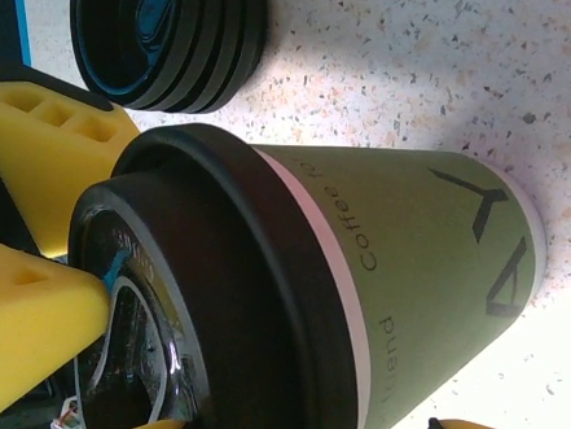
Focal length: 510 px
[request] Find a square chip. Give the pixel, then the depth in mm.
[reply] no square chip in this image
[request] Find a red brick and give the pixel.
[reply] not in this picture
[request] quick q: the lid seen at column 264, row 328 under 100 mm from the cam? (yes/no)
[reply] yes
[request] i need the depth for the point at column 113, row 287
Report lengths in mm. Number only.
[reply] 109
